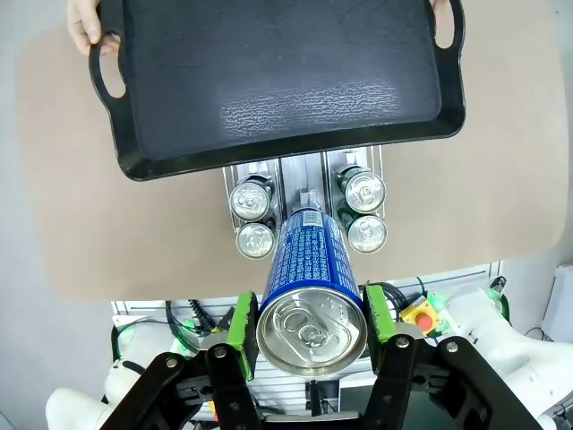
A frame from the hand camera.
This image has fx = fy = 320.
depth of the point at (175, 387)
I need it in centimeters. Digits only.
9.8
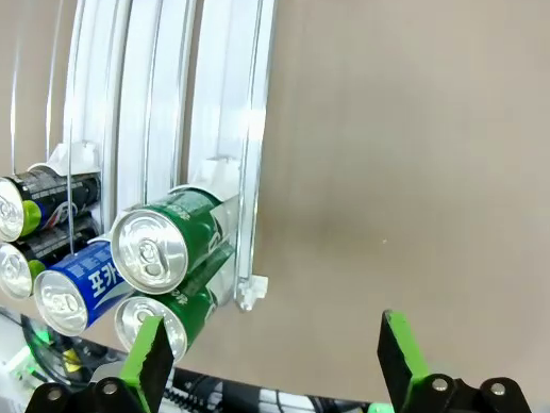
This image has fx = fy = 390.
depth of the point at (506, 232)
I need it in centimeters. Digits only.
30.9
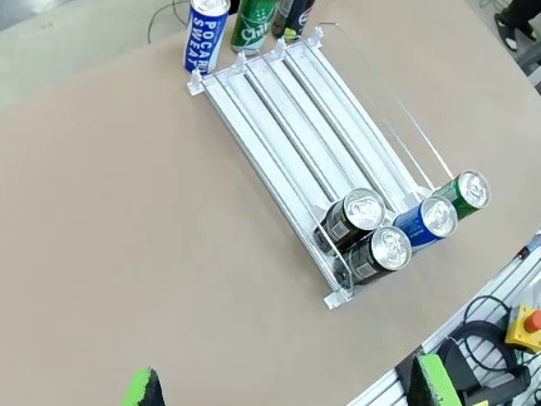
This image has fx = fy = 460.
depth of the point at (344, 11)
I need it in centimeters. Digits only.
79.5
